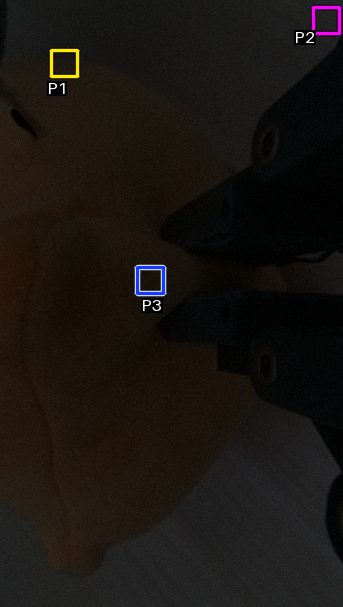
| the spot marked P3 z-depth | 0.092m |
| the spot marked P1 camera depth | 0.130m |
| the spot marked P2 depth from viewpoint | 0.150m |
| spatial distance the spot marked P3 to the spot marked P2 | 0.115m |
